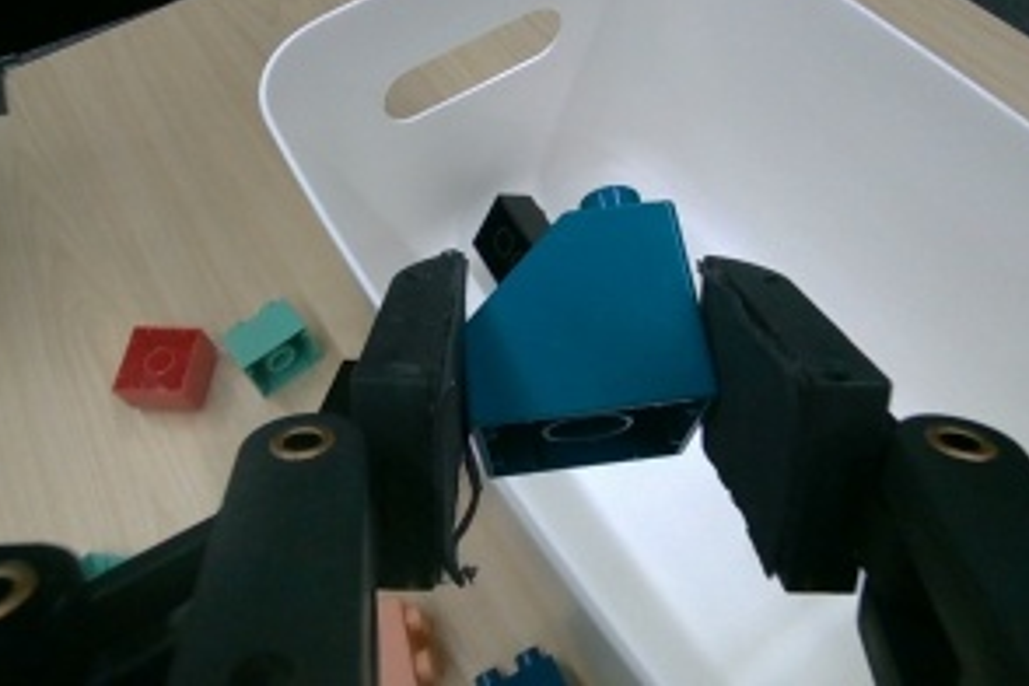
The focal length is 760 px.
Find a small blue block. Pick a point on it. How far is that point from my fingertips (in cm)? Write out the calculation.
Where the fingertips would meet: at (576, 309), depth ≈ 11.2 cm
Small blue block: at (274, 348), depth ≈ 32.7 cm
Forward = object depth - fingertip depth = 32.7 - 11.2 = 21.5 cm
Right of the fingertips ≈ -11.3 cm
Down from the fingertips ≈ 2.9 cm
Total distance = sqrt(forward^2 + right^2 + down^2) = sqrt(21.5^2 + (-11.3)^2 + 2.9^2) = 24.5 cm
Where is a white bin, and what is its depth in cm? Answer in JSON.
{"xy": [722, 89], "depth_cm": 31.7}
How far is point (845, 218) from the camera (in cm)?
29.6
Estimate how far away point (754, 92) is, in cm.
30.4
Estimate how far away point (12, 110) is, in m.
0.442
